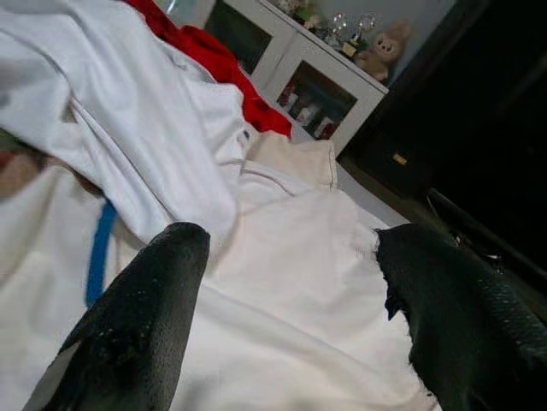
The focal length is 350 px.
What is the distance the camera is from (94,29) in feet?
0.792

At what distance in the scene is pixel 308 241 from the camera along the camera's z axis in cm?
32.5

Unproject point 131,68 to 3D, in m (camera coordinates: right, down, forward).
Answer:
(-0.102, -0.097, 0.247)

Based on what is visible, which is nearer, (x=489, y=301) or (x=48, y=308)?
(x=489, y=301)

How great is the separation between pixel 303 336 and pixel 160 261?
186 millimetres

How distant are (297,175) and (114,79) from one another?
0.886 feet

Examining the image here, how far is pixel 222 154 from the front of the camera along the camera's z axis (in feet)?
1.146

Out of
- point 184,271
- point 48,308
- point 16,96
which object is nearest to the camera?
point 184,271

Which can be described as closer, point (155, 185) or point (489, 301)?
point (489, 301)

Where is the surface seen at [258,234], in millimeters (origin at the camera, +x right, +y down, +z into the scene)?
(-12, 26, 284)

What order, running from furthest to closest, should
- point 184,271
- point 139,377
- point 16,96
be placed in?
1. point 16,96
2. point 184,271
3. point 139,377

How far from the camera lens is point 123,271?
0.075 m

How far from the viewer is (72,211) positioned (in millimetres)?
193

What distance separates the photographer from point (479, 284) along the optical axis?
6.7cm

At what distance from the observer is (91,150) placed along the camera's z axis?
21.6 cm

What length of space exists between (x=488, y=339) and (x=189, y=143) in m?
0.227

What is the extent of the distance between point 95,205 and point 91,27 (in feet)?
0.429

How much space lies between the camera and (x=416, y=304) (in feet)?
0.277

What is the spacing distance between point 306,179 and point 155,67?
0.252 metres

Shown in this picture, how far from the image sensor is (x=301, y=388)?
0.203m

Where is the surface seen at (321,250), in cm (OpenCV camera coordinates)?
(4.8, 4.6, 33.4)

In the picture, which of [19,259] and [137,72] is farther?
[137,72]
